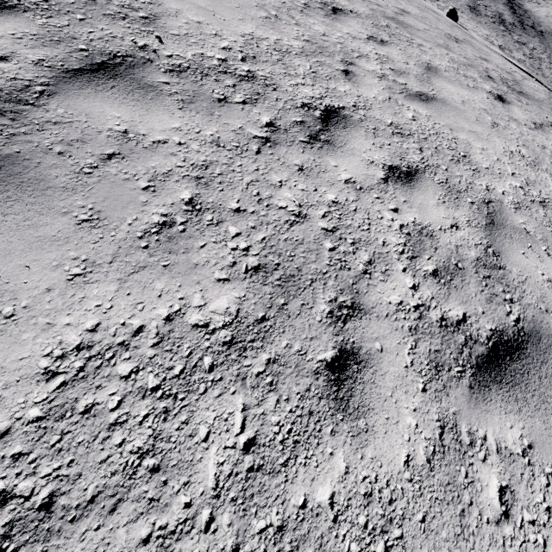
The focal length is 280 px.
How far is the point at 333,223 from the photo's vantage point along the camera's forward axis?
7.52 ft

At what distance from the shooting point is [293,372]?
5.20 feet

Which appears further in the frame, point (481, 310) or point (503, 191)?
point (503, 191)

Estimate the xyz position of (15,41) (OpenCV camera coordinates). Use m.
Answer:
(-2.10, -1.88, 2.22)

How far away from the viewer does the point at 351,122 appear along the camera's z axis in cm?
318

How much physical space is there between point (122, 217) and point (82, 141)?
2.38ft

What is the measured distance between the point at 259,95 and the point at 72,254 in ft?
7.93

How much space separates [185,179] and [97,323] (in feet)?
3.83

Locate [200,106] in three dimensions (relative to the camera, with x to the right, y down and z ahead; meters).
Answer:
(-0.69, -1.54, 2.51)

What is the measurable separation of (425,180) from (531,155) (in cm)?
327

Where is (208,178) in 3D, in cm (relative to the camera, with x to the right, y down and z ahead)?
(-52, -75, 212)

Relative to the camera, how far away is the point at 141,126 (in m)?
2.17

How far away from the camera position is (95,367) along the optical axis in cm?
133

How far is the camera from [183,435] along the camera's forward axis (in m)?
1.29

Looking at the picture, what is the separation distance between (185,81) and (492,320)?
3456 millimetres

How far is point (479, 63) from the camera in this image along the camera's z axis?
7.50 meters

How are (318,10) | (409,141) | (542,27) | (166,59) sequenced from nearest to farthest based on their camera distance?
(166,59), (409,141), (318,10), (542,27)

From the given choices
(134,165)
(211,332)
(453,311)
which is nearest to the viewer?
(211,332)

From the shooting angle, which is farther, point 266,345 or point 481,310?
point 481,310

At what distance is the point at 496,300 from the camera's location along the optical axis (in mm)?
2395

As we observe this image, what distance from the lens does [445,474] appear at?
1.54m

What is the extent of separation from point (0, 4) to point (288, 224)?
10.3ft
